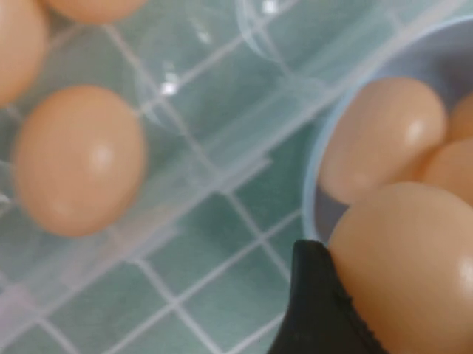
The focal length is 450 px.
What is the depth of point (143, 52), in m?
0.17
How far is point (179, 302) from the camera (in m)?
0.20
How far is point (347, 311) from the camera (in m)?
0.08
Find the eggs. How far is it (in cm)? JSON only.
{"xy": [77, 158], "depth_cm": 13.9}
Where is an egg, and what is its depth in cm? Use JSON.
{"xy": [414, 265], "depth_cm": 10.0}
